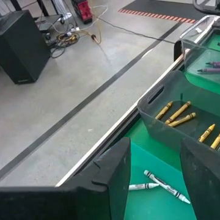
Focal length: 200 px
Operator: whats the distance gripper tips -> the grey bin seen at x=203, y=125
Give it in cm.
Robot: 33.1 centimeters
